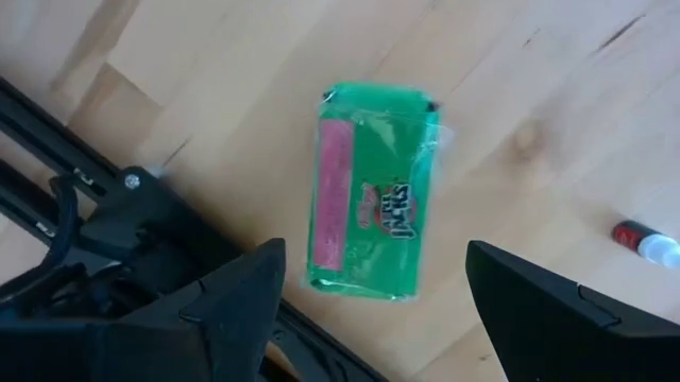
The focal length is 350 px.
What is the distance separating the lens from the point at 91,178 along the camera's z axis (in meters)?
0.23

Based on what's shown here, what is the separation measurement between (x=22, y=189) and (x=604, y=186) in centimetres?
40.7

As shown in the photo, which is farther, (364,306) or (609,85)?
(364,306)

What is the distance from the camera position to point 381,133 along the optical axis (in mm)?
110

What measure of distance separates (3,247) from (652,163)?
485 mm

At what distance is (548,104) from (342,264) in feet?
0.61

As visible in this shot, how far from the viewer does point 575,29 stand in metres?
0.21

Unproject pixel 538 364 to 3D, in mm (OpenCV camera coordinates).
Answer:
(42, 36, 73)

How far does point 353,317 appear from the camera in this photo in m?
0.27

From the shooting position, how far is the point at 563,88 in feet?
0.72

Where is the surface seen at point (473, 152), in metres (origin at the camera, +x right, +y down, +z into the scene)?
(0.088, -0.029, 0.233)

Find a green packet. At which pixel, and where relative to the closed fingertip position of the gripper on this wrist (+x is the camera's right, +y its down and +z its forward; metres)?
(374, 222), offset (0.001, -0.010, 0.008)

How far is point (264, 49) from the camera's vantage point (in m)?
0.22

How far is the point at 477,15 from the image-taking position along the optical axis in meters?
0.21

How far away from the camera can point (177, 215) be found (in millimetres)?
235

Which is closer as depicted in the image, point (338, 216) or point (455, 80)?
point (338, 216)

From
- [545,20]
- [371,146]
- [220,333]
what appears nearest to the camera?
[220,333]
